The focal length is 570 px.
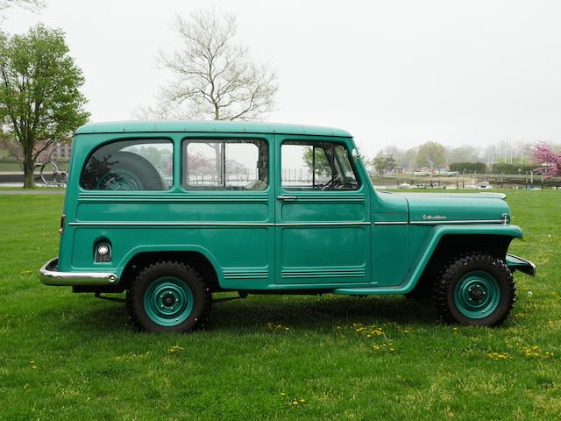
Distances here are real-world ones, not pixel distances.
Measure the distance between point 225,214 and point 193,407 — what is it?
2.18m

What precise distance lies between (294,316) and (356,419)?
291 centimetres

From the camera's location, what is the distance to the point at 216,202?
19.3 feet

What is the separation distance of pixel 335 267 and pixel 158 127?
2380 millimetres

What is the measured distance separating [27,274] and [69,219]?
464cm

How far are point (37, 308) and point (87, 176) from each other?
8.01ft

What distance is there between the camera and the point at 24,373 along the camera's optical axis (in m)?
4.96

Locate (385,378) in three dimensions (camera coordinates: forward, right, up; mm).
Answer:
(4762, 881, -1412)

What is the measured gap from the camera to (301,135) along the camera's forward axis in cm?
606

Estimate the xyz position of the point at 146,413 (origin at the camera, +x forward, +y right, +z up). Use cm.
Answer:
(414, -98, -149)

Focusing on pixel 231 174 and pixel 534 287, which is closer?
pixel 231 174

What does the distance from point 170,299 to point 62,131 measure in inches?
1806

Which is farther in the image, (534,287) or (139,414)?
(534,287)

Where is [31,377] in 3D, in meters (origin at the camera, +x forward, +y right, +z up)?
(4.86, -2.14, -1.43)

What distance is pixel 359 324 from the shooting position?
636cm

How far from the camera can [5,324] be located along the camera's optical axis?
6598 mm

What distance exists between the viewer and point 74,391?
4.54 meters

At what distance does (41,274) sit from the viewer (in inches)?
227

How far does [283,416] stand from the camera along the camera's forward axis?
13.4 ft

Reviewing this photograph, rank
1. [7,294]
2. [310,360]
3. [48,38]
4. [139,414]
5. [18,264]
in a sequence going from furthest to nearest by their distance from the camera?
[48,38] → [18,264] → [7,294] → [310,360] → [139,414]

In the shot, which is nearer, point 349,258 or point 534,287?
point 349,258

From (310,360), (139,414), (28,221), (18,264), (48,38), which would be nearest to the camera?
(139,414)

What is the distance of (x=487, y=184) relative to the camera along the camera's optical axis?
73.1 meters
